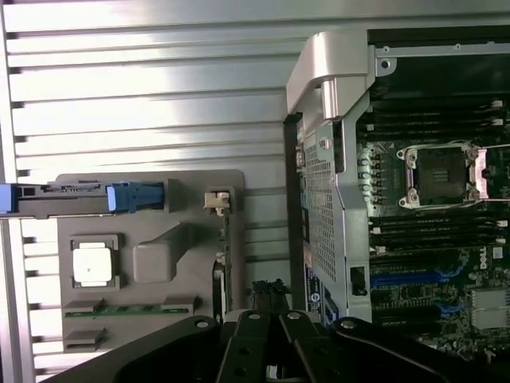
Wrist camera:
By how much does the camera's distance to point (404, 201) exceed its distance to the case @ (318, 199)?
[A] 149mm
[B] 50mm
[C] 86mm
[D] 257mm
[C] 86mm
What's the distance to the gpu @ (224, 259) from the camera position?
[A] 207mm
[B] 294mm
[B] 294mm
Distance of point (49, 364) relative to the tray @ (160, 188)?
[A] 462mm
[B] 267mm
[B] 267mm
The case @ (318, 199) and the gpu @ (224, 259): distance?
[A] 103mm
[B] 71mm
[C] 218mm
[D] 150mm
[A] 103mm
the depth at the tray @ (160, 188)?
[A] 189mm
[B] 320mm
[B] 320mm
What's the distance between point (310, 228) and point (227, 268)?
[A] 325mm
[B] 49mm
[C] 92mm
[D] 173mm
[C] 92mm
